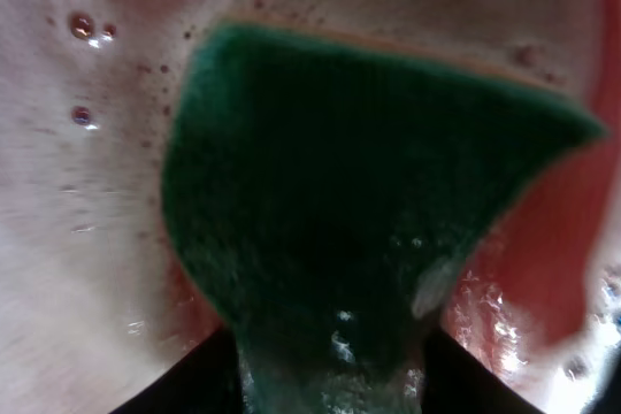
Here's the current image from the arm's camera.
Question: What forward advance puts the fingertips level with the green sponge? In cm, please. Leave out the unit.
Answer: 0.6

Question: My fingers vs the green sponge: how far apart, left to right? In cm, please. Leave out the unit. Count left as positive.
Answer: -0.6

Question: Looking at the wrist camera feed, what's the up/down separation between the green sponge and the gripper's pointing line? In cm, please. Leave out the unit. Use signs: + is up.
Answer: 4.7

